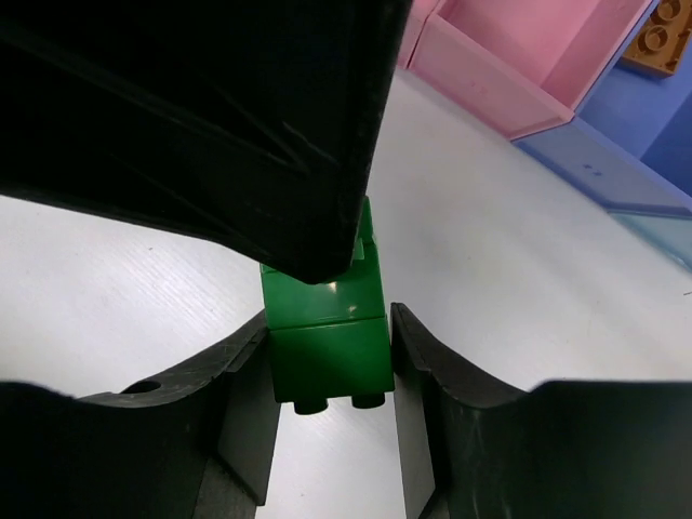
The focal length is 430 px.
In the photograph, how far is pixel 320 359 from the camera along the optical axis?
10.8 cm

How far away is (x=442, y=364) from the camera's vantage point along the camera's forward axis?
0.293 ft

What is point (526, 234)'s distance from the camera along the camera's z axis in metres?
0.259

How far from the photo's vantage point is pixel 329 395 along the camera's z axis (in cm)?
10.7

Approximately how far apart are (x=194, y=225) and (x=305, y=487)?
26.8 cm

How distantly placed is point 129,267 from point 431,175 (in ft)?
0.641

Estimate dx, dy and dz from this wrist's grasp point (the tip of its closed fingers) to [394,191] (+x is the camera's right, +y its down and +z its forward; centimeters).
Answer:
(2.9, -5.8, 10.7)

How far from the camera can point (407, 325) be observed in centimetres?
11.5

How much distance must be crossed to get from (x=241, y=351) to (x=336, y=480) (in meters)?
0.229

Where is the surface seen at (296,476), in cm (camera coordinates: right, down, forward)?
(-4.0, 14.8, 28.4)

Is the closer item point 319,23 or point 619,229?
point 319,23

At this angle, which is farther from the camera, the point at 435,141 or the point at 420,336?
the point at 435,141

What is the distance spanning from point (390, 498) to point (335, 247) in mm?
263

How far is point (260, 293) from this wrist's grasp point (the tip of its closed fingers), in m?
0.128

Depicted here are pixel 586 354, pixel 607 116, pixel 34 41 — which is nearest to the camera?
pixel 34 41

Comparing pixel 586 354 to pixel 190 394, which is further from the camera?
pixel 586 354

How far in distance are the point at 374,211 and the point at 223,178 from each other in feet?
0.642

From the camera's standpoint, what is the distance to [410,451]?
83mm

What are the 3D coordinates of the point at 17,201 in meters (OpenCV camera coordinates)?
(-0.208, -0.034, 0.258)

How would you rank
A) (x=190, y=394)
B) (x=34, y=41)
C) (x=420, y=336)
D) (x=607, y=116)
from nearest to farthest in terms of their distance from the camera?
(x=34, y=41)
(x=190, y=394)
(x=420, y=336)
(x=607, y=116)

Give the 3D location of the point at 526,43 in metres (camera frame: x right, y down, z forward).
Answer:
(0.097, -0.122, 0.240)

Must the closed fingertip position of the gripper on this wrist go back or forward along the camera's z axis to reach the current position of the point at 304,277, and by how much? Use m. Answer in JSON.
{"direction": "back", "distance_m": 0.054}

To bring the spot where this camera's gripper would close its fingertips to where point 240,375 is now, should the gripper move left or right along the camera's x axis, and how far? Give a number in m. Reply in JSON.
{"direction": "left", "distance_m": 0.017}

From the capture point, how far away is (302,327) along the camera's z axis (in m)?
0.109

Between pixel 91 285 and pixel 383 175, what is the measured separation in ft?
0.642

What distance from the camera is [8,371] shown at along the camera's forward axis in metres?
0.274

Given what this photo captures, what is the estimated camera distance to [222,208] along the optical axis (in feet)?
0.236
